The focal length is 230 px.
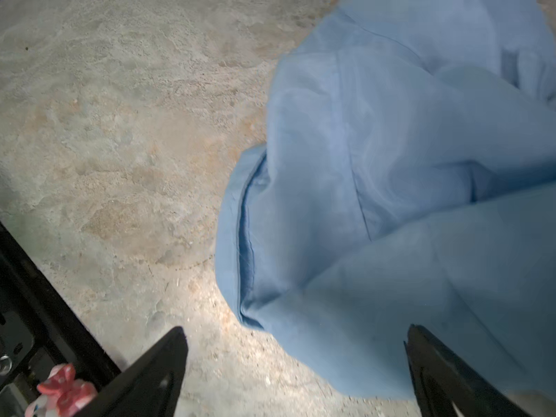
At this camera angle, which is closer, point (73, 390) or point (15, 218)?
point (73, 390)

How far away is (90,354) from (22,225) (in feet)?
0.50

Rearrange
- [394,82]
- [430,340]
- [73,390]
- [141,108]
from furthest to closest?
[141,108], [73,390], [394,82], [430,340]

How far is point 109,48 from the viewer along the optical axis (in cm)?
28.7

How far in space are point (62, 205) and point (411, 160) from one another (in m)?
0.34

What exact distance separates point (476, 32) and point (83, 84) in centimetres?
38.8

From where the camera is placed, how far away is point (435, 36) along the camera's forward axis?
0.16 metres

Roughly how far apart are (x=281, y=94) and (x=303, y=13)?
0.14 m

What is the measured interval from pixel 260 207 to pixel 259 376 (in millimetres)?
141

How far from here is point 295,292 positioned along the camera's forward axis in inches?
5.83

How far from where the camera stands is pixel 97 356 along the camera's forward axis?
236 millimetres

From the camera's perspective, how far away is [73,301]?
0.815 ft

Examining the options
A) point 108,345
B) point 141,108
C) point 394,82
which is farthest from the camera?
point 141,108

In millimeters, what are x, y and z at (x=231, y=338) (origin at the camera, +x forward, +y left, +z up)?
(215, 40, -109)

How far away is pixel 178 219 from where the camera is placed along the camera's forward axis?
0.789 ft

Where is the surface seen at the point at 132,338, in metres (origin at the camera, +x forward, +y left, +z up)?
(0.232, 0.135, -0.114)

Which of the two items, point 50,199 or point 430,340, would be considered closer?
point 430,340

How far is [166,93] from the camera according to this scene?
0.868 feet

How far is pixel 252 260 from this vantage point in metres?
0.17

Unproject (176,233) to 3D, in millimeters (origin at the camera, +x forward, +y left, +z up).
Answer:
(239, 98, -23)

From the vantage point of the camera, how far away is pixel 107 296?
9.56 inches

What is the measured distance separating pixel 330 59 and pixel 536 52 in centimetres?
14.9

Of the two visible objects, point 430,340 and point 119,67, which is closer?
point 430,340
